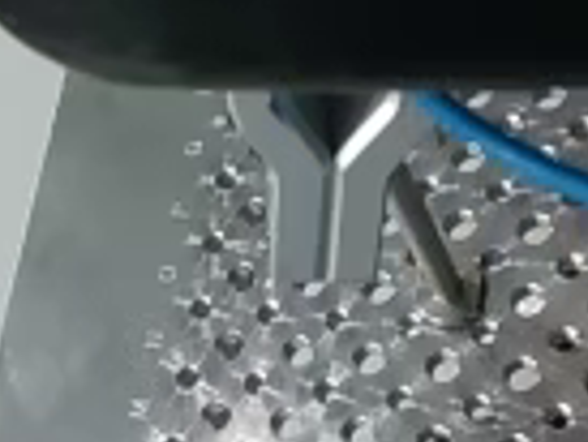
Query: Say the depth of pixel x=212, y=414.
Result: 14.1 inches
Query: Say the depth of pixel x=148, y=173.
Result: 15.4 inches
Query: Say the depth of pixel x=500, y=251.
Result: 13.9 inches
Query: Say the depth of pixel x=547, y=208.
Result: 13.9 inches
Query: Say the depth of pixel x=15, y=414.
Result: 14.6 inches
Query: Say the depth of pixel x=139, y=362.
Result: 14.5 inches
